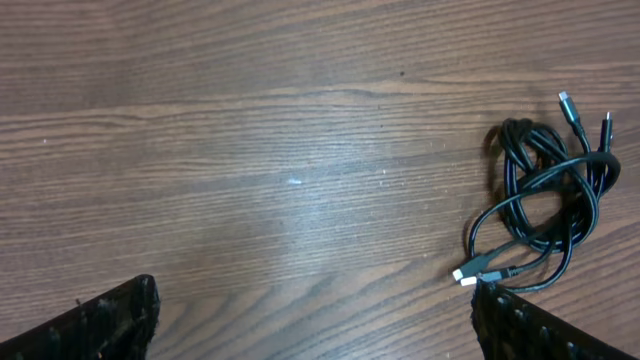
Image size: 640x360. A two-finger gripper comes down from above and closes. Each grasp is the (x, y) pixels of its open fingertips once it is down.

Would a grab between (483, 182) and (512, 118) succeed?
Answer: No

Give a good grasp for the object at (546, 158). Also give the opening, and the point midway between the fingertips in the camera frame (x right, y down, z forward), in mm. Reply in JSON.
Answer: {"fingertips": [[529, 151], [541, 209]], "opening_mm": 52, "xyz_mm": [190, 0, 285]}

